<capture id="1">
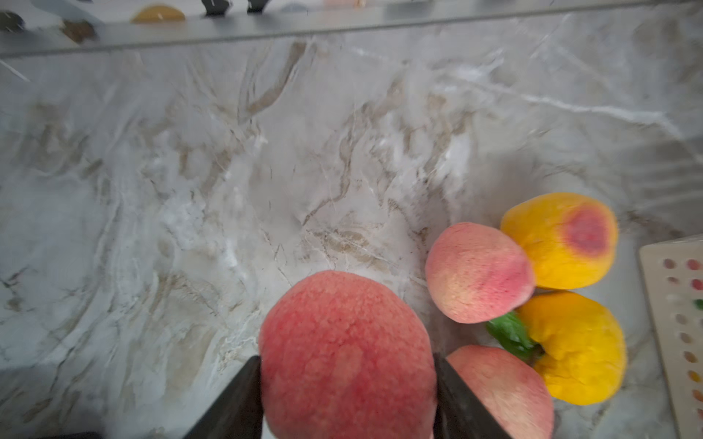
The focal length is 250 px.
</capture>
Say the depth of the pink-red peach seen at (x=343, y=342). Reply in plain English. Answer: The pink-red peach seen at (x=343, y=342) sits about 78 millimetres away.
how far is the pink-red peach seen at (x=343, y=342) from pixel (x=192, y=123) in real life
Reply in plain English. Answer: About 233 millimetres.
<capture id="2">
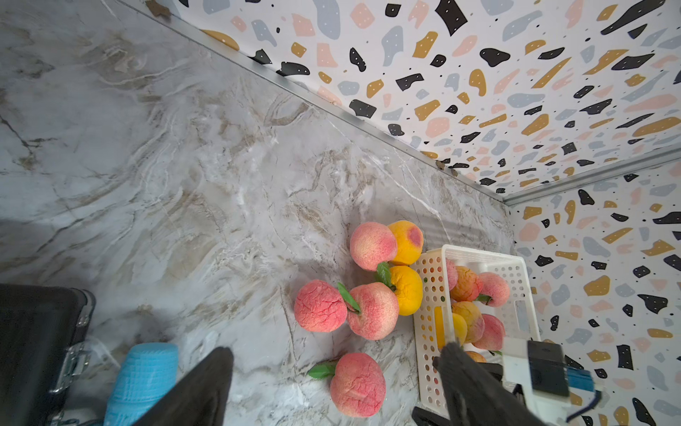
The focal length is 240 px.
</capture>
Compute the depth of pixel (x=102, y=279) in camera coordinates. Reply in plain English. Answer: That's 221 millimetres.
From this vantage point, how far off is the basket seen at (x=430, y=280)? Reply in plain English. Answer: 408 millimetres from the camera.
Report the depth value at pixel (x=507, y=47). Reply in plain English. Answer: It's roughly 357 millimetres from the lens.
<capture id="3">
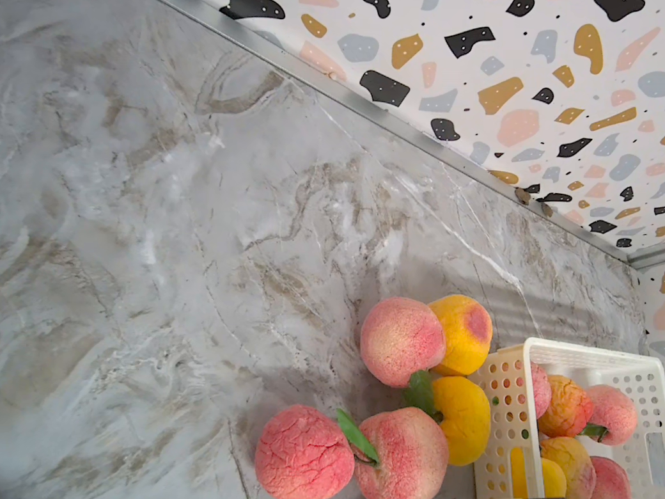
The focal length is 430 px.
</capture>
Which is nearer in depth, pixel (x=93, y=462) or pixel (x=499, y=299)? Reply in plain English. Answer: Pretty sure it's pixel (x=93, y=462).
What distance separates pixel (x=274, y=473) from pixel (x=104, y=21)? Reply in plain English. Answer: I get 309 millimetres.
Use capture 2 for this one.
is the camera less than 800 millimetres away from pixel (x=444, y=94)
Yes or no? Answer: yes
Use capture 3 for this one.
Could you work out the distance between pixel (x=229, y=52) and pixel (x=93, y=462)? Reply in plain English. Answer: About 302 millimetres.
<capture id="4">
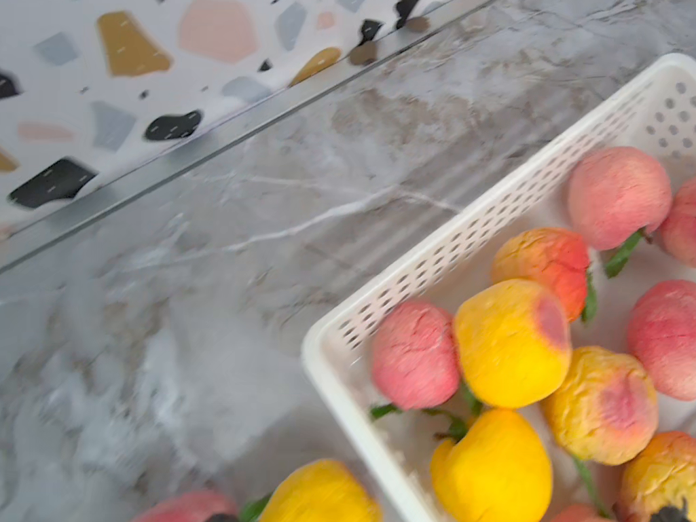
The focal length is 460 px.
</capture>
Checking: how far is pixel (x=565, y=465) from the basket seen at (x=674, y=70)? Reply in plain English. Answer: Straight line: 279 millimetres.
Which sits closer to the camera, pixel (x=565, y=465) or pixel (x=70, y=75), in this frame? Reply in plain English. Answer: Pixel (x=565, y=465) is closer.
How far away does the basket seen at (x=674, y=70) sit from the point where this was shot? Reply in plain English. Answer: Approximately 296 millimetres.
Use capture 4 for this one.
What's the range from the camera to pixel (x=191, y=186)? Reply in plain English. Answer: That's 408 millimetres.
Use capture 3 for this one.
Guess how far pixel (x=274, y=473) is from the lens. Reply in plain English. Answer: Around 262 millimetres.
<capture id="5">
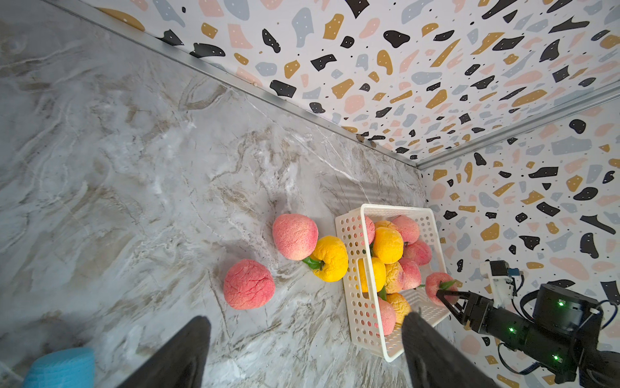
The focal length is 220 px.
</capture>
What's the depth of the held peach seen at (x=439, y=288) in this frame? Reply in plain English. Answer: About 512 millimetres from the camera.
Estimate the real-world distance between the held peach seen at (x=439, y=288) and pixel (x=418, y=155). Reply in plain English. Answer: Best guess: 470 millimetres.
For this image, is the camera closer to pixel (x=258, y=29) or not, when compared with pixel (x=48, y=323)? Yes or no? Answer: no
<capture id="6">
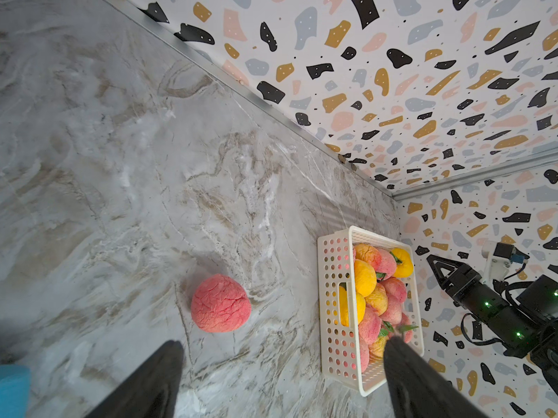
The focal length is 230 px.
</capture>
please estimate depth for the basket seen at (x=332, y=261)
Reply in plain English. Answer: It's roughly 424 millimetres from the lens.
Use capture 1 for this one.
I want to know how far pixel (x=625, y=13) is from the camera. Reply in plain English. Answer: Estimated at 252 millimetres.
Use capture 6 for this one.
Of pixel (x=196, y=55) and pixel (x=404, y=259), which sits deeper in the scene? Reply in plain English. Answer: Pixel (x=404, y=259) is the more distant one.
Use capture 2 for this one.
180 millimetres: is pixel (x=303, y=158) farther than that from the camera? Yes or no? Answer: yes
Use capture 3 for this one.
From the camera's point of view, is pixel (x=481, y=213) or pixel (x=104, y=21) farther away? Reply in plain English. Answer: The farther one is pixel (x=481, y=213).
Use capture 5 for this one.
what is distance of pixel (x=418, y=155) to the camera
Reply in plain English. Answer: The depth is 806 millimetres.
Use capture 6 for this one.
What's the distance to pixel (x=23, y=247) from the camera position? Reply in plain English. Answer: That's 193 millimetres.
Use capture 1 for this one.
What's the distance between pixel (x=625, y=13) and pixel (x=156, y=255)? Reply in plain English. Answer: Looks like 503 millimetres.
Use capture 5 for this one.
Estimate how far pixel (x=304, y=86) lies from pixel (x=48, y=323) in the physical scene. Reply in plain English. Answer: My estimate is 472 millimetres.
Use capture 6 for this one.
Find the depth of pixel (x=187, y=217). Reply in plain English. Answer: It's 292 millimetres away.
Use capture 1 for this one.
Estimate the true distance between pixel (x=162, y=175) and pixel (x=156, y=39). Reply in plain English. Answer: That's roughly 122 millimetres.
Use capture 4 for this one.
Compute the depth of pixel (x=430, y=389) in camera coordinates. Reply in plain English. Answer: The depth is 272 millimetres.
